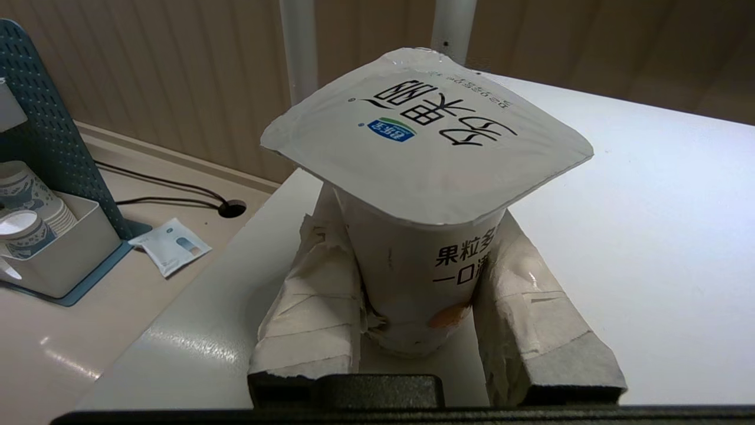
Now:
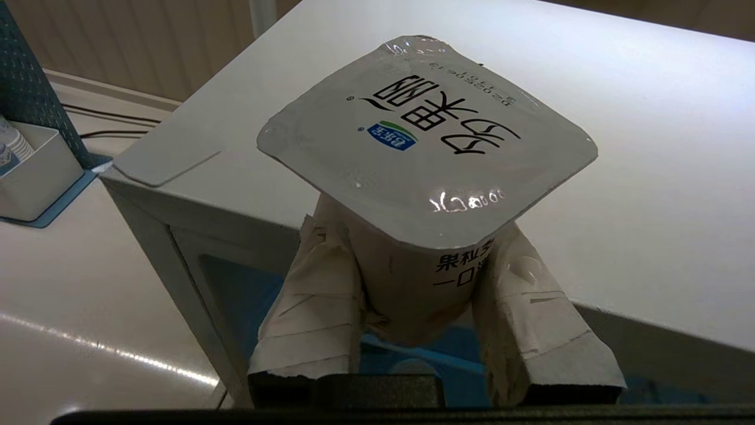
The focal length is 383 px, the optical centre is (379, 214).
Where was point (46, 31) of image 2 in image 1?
[109, 97]
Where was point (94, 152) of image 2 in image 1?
[135, 220]
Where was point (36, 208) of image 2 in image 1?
[65, 284]
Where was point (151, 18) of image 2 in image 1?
[202, 86]
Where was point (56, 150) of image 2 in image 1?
[94, 223]
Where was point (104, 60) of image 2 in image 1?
[157, 123]
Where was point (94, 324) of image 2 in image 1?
out of view
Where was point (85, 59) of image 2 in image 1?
[141, 122]
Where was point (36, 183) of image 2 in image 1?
[70, 258]
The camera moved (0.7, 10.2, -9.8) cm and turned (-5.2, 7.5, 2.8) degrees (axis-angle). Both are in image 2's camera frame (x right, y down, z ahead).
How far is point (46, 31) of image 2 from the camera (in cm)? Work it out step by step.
In image 1: (109, 97)
Lens distortion: small
Corrected for the turn = (109, 97) rotated by (5.2, -7.5, -2.8) degrees = (7, 59)
Shift in x = 7 - 46 = -39 px
Pixels from centre = 7 - 379 = -372 px
Depth = (focal length * move right - pixels from centre * move ahead) / shift = (383 * 0.7 - (-372) * (-9.8)) / (-39) = (268.1 - 3645.6) / (-39) = -3377.5 / (-39) = 86.6 cm
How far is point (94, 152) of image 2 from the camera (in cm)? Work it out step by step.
In image 1: (135, 220)
Lens distortion: small
Corrected for the turn = (135, 220) rotated by (5.2, -7.5, -2.8) degrees = (57, 198)
Shift in y = 198 - 152 = 46 px
Pixels from centre = 198 - 214 = -16 px
Depth = (focal length * move down - pixels from centre * move ahead) / shift = (383 * 10.2 - (-16) * (-9.8)) / 46 = (3906.6 - 156.8) / 46 = 3749.8 / 46 = 81.5 cm
